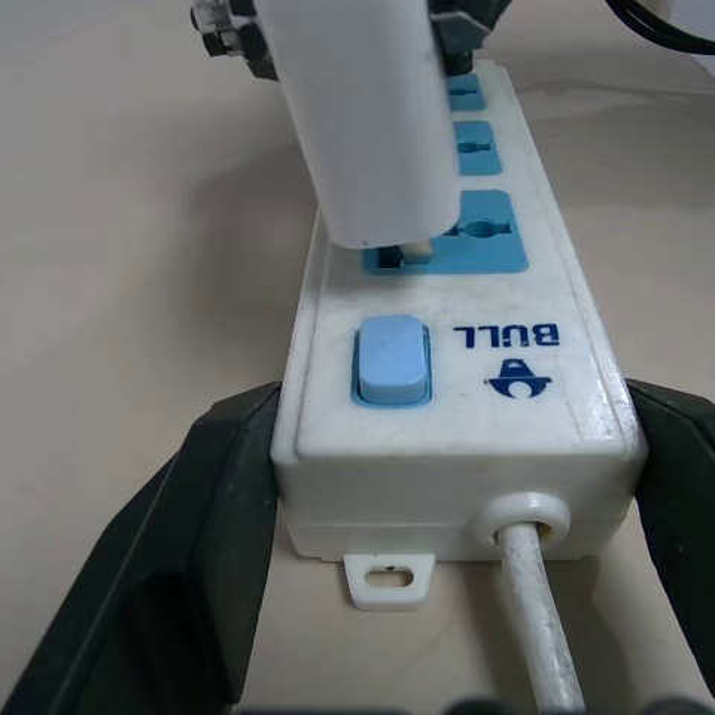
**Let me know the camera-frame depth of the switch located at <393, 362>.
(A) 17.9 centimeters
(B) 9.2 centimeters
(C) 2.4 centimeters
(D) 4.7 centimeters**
B

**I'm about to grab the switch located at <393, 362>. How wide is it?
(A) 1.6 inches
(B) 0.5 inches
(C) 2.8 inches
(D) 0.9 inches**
B

